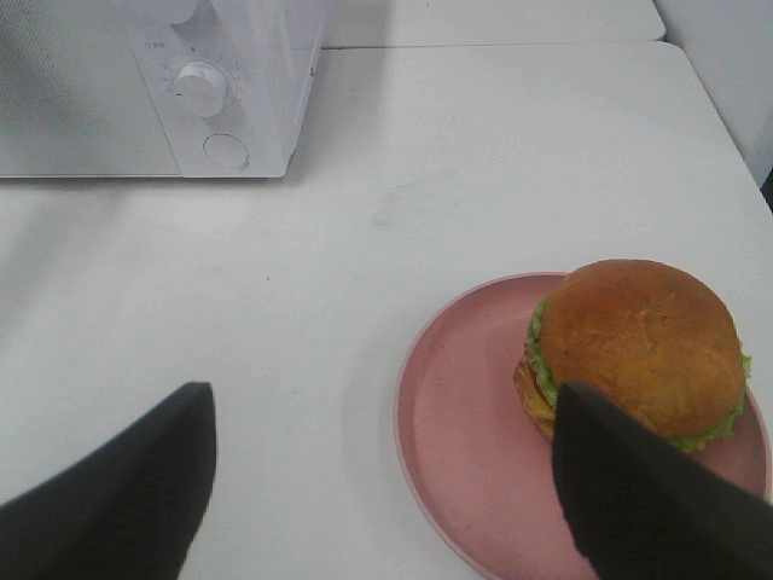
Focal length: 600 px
### how much distance between gripper fingers and the burger at [637, 351]
20.9 cm

### Do you know how far the fingertips are from the round pink plate at [466, 423]?
26.8 cm

